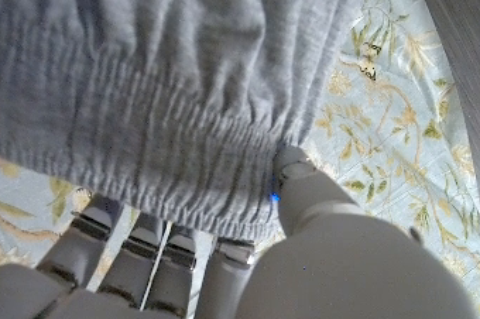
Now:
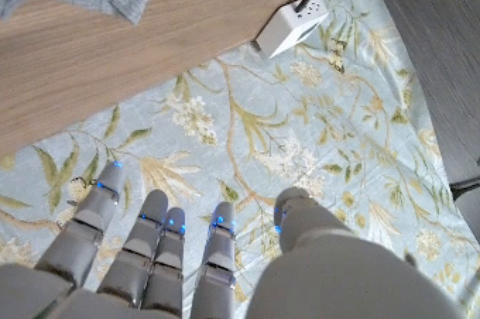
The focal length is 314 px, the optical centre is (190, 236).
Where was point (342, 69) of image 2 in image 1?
[373, 77]
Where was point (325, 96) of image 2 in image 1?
[352, 106]
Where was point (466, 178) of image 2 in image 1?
out of view
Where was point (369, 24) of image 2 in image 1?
[407, 28]
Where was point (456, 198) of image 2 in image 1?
out of view
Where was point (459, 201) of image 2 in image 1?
out of view
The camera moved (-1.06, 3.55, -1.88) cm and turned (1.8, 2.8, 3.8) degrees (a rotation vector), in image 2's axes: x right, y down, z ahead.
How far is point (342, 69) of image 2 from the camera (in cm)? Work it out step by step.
Same point in image 1: (373, 77)
Lens distortion: small, but non-square pixels can throw off triangulation
Depth ≈ 72.6 cm
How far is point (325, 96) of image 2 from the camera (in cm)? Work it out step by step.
Same point in image 1: (352, 106)
Lens distortion: small, but non-square pixels can throw off triangulation
Depth ≈ 69.0 cm
